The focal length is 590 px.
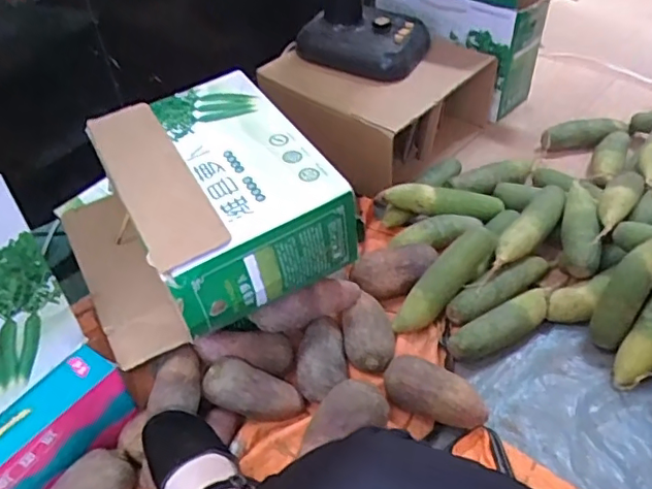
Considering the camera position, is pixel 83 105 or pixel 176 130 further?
pixel 83 105

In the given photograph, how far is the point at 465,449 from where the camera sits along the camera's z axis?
79.2 centimetres

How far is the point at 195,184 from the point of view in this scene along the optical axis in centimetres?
78.1

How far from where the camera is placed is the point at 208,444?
72.4 centimetres

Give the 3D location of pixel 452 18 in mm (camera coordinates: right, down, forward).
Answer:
(272, -488, 1279)

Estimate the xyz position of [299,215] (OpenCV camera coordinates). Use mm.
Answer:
(-33, -36, 735)

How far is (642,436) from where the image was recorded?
803 millimetres

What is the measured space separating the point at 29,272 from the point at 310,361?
380 mm

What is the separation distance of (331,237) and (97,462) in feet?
1.322

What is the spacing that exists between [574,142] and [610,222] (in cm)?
37.6

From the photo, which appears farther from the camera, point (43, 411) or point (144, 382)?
point (144, 382)

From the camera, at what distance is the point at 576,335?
915 mm

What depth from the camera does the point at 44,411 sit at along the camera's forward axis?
70.7 centimetres

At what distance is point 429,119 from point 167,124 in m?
0.498

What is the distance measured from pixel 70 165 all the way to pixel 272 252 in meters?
0.519

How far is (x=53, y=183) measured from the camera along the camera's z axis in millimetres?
1067

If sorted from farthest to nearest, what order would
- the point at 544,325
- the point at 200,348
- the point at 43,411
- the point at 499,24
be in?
the point at 499,24, the point at 544,325, the point at 200,348, the point at 43,411

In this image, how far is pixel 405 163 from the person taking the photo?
1234mm

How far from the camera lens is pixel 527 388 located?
0.867 m

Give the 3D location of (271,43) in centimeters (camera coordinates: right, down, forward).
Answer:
(-12.7, -47.1, 139.5)

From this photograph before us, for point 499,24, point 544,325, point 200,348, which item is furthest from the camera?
point 499,24

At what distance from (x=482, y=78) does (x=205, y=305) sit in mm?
838

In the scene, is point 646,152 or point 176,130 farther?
point 646,152
